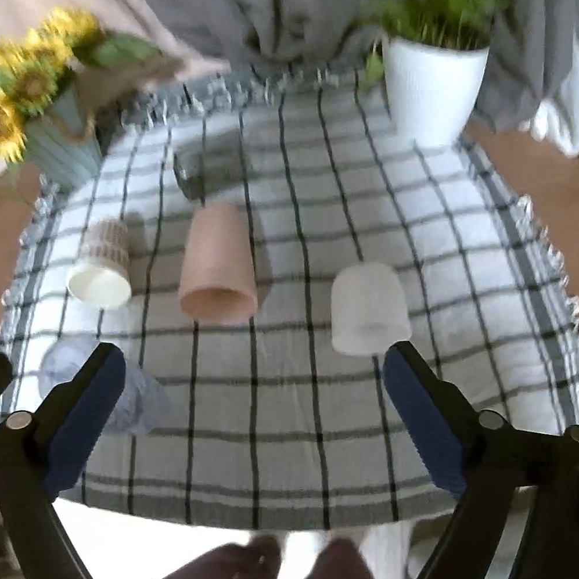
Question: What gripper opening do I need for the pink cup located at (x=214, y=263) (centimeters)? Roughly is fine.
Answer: around 6cm

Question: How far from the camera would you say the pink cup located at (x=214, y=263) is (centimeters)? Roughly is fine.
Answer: around 32cm

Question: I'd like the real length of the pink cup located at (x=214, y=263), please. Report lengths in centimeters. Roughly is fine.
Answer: around 12cm

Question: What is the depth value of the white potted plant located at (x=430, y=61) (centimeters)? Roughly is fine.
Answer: around 32cm

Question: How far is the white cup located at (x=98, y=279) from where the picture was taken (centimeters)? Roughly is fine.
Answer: around 35cm

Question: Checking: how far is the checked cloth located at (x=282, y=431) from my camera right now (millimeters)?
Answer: around 282mm

